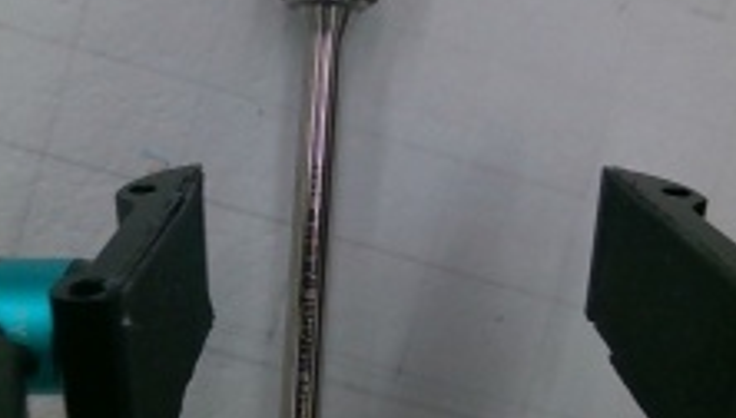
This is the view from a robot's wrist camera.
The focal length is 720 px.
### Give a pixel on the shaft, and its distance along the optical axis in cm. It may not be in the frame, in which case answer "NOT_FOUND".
309,286, 12.4 centimetres

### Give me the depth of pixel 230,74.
roughly 12.6 centimetres

